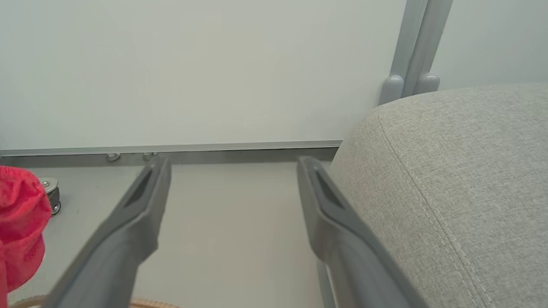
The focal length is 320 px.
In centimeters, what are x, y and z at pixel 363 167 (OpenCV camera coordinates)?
(9.5, 1.5, 36.4)

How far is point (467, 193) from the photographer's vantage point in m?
0.277

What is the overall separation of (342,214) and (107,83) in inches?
26.00

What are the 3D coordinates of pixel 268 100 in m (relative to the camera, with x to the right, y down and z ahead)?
(-0.013, -0.112, 0.673)

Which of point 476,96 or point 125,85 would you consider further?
point 125,85

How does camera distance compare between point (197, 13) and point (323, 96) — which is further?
point (323, 96)

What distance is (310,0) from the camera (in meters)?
0.554

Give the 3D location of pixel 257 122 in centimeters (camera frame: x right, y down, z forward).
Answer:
(-3.8, -6.8, 70.7)

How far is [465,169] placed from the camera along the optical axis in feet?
0.961

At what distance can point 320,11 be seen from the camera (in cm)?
56.9

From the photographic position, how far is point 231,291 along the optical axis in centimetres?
54.8

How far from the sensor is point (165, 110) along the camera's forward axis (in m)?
0.669

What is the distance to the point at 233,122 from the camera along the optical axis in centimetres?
70.3

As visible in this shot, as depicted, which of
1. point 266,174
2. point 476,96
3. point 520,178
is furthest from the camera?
point 266,174

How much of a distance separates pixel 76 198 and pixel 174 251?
0.297m

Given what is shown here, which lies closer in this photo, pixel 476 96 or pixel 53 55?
pixel 476 96

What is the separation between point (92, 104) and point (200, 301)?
46.3 cm

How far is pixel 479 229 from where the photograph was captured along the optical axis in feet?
0.830

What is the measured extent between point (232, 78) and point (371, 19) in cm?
27.5

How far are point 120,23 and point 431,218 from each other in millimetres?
566

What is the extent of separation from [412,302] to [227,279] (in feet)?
1.785

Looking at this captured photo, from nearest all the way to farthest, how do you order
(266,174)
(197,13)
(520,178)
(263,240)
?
1. (520,178)
2. (197,13)
3. (263,240)
4. (266,174)

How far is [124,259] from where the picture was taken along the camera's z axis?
7.0cm
